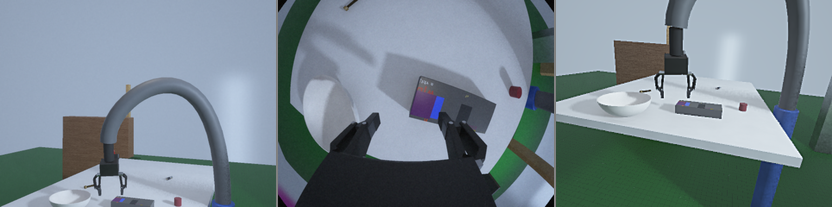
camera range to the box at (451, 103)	15.8 centimeters
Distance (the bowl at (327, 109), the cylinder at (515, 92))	45.6 centimeters
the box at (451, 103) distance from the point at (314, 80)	25.3 centimeters
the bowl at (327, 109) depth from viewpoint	17.8 centimeters
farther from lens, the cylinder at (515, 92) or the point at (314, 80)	the cylinder at (515, 92)
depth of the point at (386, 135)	20.0 centimeters
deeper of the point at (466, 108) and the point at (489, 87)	the point at (489, 87)
